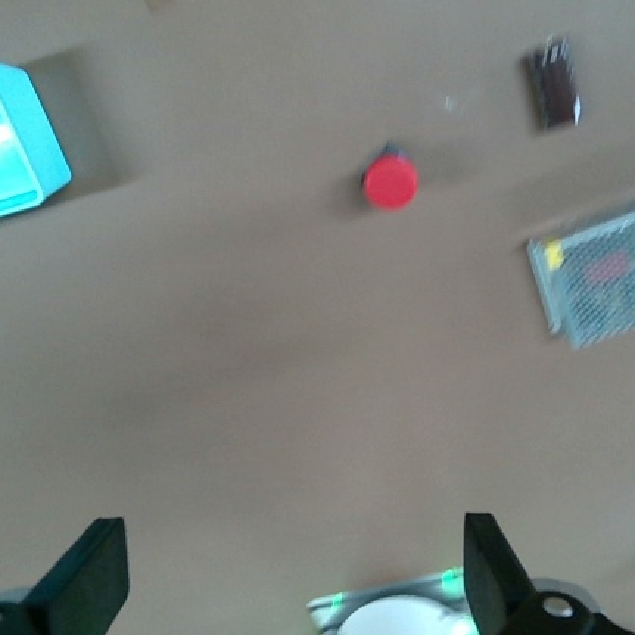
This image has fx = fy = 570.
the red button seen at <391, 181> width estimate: 4.0 cm
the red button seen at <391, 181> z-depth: 41.2 cm
